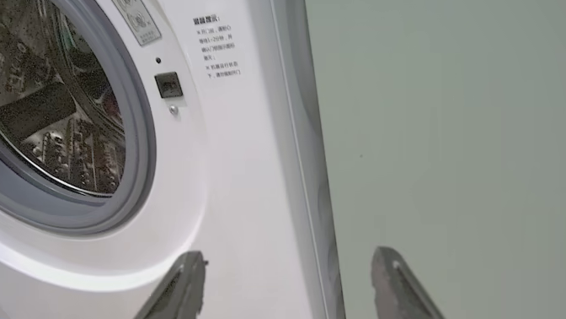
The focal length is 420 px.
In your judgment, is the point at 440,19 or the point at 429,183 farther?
the point at 429,183

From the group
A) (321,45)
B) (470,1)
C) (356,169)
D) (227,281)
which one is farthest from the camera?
(227,281)

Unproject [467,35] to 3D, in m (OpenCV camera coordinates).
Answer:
(0.128, -0.085, 0.291)

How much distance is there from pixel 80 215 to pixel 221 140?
25.9cm

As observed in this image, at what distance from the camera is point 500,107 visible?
0.307 m

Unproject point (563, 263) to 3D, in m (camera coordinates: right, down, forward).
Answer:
(0.251, 0.093, 0.354)

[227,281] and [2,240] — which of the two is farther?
[2,240]

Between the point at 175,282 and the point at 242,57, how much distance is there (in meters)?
0.264

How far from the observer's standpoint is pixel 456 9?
11.22 inches

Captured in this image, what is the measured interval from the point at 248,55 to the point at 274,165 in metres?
0.099

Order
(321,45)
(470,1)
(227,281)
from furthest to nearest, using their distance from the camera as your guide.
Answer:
(227,281)
(321,45)
(470,1)

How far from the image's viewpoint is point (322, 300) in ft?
1.514

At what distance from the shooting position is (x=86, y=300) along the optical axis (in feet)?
1.818

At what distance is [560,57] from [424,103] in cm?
9.3

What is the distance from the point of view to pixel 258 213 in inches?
15.80

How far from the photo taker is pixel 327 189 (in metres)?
0.404

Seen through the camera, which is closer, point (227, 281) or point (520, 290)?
point (520, 290)

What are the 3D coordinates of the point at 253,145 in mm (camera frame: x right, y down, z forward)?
(-25, -11, 365)

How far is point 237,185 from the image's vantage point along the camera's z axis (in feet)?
1.285

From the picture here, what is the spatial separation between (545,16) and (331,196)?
0.209m

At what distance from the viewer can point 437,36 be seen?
295 millimetres

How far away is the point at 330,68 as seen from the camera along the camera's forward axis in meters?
0.325

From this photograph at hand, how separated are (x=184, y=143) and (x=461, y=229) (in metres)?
0.271
